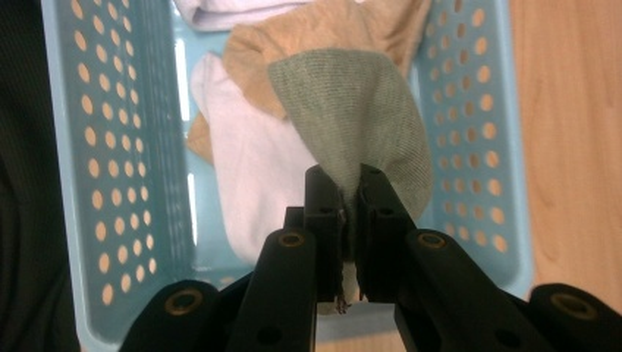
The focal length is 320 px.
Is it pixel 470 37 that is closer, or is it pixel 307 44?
pixel 470 37

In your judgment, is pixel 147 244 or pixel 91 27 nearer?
pixel 91 27

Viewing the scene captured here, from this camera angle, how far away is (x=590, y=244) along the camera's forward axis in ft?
0.823

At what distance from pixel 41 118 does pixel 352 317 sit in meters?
0.251

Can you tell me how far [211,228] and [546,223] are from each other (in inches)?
9.96

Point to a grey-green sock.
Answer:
(360,118)

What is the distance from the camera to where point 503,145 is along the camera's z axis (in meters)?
0.160

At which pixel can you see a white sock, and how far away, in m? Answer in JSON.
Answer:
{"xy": [257, 184], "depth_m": 0.196}

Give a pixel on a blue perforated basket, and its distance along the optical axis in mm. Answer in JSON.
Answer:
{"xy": [96, 147], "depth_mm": 152}

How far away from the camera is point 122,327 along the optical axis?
14.9cm

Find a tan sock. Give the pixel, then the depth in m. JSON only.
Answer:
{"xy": [323, 30], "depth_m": 0.205}

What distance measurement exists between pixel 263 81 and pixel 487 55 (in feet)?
0.412

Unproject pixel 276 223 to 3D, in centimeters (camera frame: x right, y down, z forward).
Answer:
(-2.1, 3.0, 19.9)

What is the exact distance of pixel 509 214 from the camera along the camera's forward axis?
0.161 metres

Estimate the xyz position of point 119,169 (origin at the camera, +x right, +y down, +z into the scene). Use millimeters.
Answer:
(-103, -3, 171)

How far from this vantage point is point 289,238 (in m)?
0.075

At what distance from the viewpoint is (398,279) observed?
0.259 feet

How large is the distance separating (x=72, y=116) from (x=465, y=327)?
0.164 m

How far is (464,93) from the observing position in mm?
187

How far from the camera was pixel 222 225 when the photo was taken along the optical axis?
0.220 meters

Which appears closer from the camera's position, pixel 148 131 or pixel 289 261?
pixel 289 261
